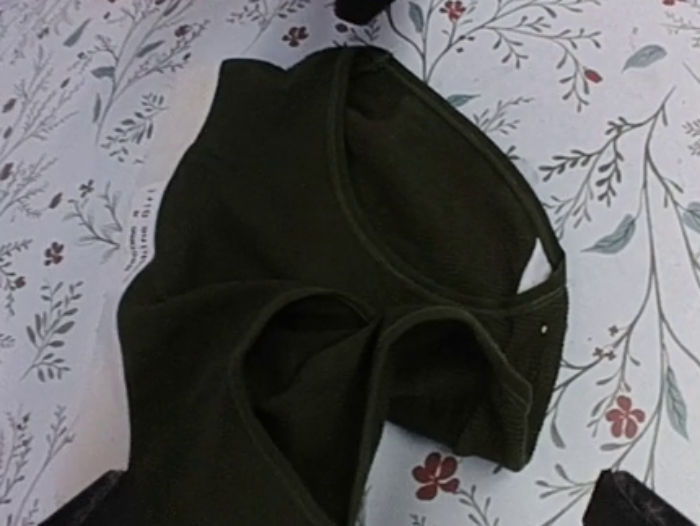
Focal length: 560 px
Which is nearer in depth, the surface at (697,416) or the surface at (282,108)? Answer: The surface at (697,416) is the nearer one.
How far would I have to move to get from the surface at (609,331) to the surface at (451,285) in a straight line, in cm? Answer: Around 6.9 centimetres, point to point.
Does the gap between the lens and the surface at (188,323) exceed 30 centimetres? Answer yes or no. Answer: no
Find the depth of the surface at (451,285). Give it in cm. Answer: Its depth is about 22.9 centimetres.
What distance separates the surface at (609,331) from the camera, in cm? Answer: Depth: 20.7 centimetres.
